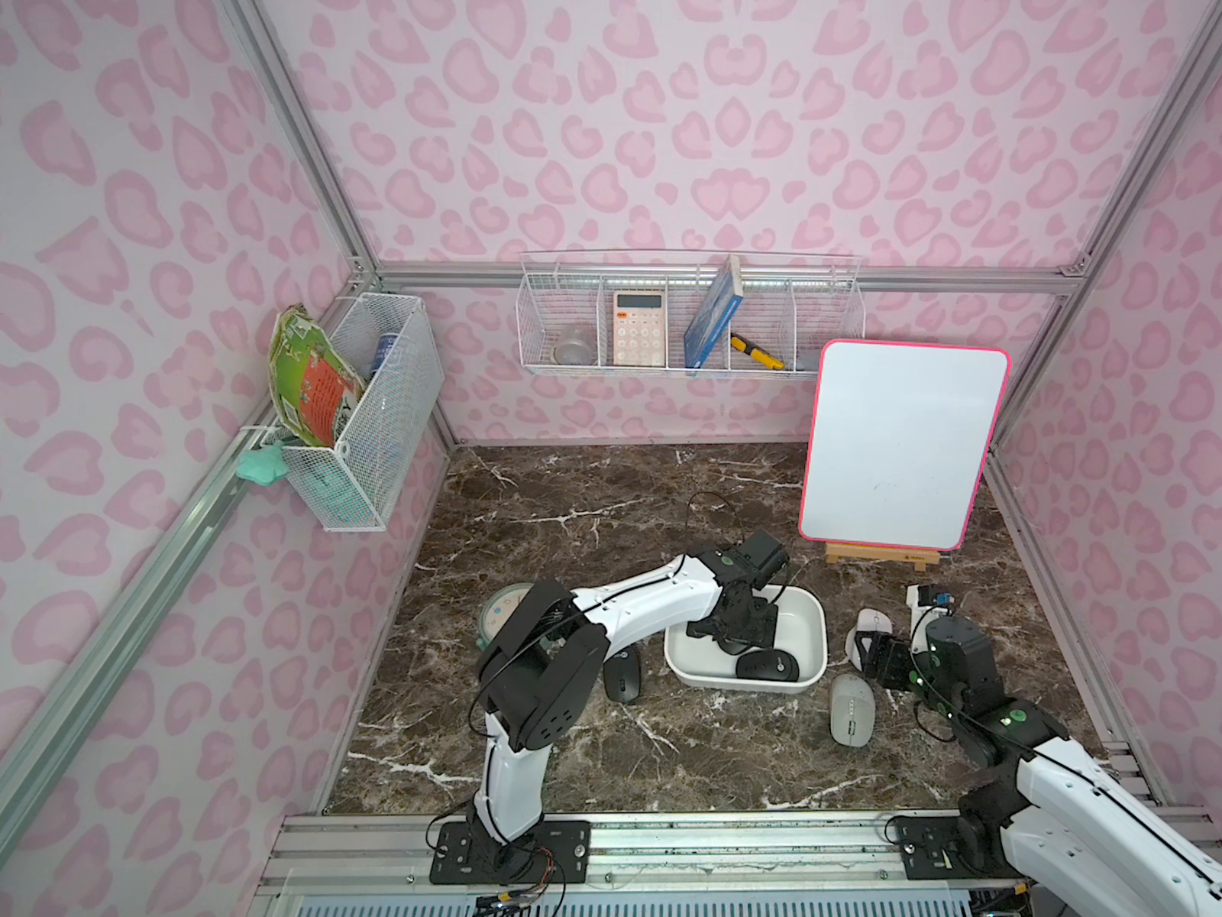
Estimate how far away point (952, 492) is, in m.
0.952
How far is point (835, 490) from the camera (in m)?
0.963
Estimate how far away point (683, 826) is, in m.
0.782
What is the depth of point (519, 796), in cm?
59.6
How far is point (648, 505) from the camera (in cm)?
113.0
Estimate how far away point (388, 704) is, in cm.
88.0
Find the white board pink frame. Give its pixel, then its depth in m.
(898, 442), 0.924 m
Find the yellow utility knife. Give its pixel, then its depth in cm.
(740, 343), 100.2 cm
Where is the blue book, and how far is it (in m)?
(709, 325), 0.914 m
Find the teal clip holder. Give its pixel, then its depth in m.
(271, 468), 0.638 m
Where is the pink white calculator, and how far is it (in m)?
(639, 334), 0.968 m
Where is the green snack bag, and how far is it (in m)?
(313, 384), 0.757 m
